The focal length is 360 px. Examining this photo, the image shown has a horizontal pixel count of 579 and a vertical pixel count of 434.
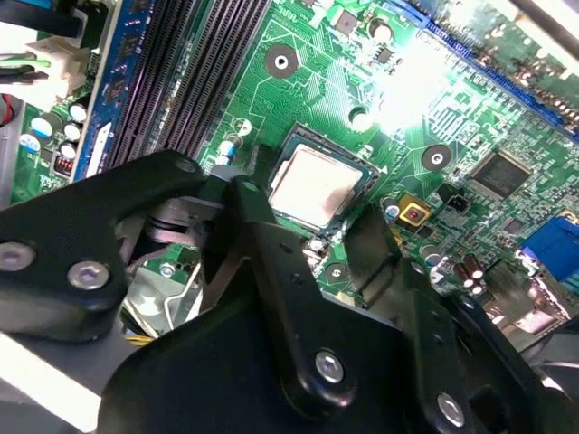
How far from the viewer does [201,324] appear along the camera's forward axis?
67mm

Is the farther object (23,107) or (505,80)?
(23,107)

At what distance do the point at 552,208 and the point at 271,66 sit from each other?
14.0 centimetres

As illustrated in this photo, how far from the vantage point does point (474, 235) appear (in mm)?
171

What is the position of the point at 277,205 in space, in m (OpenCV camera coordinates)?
(-0.005, -0.004, 0.156)

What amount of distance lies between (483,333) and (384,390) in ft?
0.168

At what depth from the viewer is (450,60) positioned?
12.8 cm

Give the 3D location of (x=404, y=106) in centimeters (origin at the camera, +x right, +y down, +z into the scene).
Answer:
(4.5, -4.2, 13.8)

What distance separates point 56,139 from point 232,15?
0.086 meters

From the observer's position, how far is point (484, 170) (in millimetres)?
151

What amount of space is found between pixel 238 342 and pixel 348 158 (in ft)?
0.324

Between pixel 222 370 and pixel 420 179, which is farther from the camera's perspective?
pixel 420 179

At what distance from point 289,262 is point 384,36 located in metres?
0.081

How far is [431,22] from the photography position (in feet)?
0.357

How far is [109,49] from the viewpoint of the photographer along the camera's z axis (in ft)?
0.316

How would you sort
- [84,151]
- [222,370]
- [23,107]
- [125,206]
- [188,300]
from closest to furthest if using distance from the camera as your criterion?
[222,370] < [125,206] < [84,151] < [23,107] < [188,300]

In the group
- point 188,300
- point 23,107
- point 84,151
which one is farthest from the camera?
point 188,300

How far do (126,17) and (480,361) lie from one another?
13.9cm

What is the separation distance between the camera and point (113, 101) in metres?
0.120

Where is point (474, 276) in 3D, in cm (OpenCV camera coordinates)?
(8.9, 2.9, 17.0)

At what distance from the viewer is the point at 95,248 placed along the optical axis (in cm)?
6.9

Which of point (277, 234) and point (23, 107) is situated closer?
point (277, 234)

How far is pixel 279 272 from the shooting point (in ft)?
0.260
